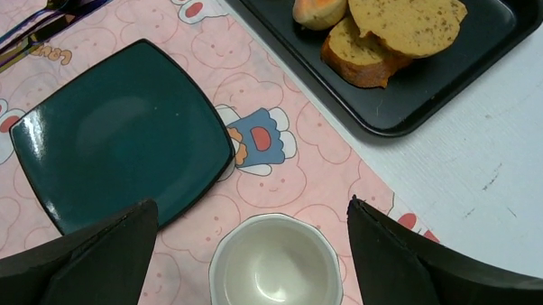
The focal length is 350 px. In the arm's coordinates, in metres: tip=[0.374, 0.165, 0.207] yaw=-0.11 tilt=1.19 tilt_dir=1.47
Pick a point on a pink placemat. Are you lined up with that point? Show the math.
Pink placemat: at (309, 175)
Where the gripper would land, going straight down: (263, 236)
Gap right in the image ≈ 0.041 m
Gap up in the image ≈ 0.068 m
Image right, in the arm's axes = (cos(yaw), sin(yaw)) = (cos(-0.11), sin(-0.11)) = (0.994, -0.110)
Image up, in the arm's axes = (-sin(yaw), cos(yaw)) = (0.110, 0.994)
Move = gap right × image right + gap up × image up = 0.041 × (0.994, -0.110) + 0.068 × (0.110, 0.994) = (0.048, 0.063) m
Target = tip + move = (0.374, 0.165) + (0.048, 0.063) = (0.422, 0.228) m
Distance to move = √(0.048² + 0.063²) = 0.079 m
Lined up (within 0.02 m)? 0.079 ≥ 0.02, so no
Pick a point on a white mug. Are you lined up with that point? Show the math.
White mug: at (273, 270)
Where the gripper would land, going straight down: (263, 236)
Gap right in the image ≈ 0.005 m
Gap up in the image ≈ -0.022 m
Image right, in the arm's axes = (cos(yaw), sin(yaw)) = (cos(-0.11), sin(-0.11)) = (0.994, -0.110)
Image up, in the arm's axes = (-sin(yaw), cos(yaw)) = (0.110, 0.994)
Move = gap right × image right + gap up × image up = 0.005 × (0.994, -0.110) + (-0.022) × (0.110, 0.994) = (0.003, -0.022) m
Target = tip + move = (0.374, 0.165) + (0.003, -0.022) = (0.377, 0.143) m
Distance to move = √(0.003² + (-0.022)²) = 0.022 m
Lined up (within 0.02 m)? 0.022 ≥ 0.02, so no
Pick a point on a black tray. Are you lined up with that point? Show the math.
Black tray: at (506, 6)
Where the gripper would land, going straight down: (263, 236)
Gap right in the image ≈ 0.257 m
Gap up in the image ≈ 0.251 m
Image right, in the arm's axes = (cos(yaw), sin(yaw)) = (cos(-0.11), sin(-0.11)) = (0.994, -0.110)
Image up, in the arm's axes = (-sin(yaw), cos(yaw)) = (0.110, 0.994)
Move = gap right × image right + gap up × image up = 0.257 × (0.994, -0.110) + 0.251 × (0.110, 0.994) = (0.283, 0.221) m
Target = tip + move = (0.374, 0.165) + (0.283, 0.221) = (0.657, 0.386) m
Distance to move = √(0.283² + 0.221²) = 0.359 m
Lined up (within 0.02 m)? 0.359 ≥ 0.02, so no
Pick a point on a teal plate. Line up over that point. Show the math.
Teal plate: at (132, 133)
Where the gripper would land, going straight down: (263, 236)
Gap right in the image ≈ -0.135 m
Gap up in the image ≈ 0.109 m
Image right, in the arm's axes = (cos(yaw), sin(yaw)) = (cos(-0.11), sin(-0.11)) = (0.994, -0.110)
Image up, in the arm's axes = (-sin(yaw), cos(yaw)) = (0.110, 0.994)
Move = gap right × image right + gap up × image up = -0.135 × (0.994, -0.110) + 0.109 × (0.110, 0.994) = (-0.122, 0.123) m
Target = tip + move = (0.374, 0.165) + (-0.122, 0.123) = (0.252, 0.288) m
Distance to move = √((-0.122)² + 0.123²) = 0.173 m
Lined up to begin with (within 0.02 m)? 0.173 ≥ 0.02, so no
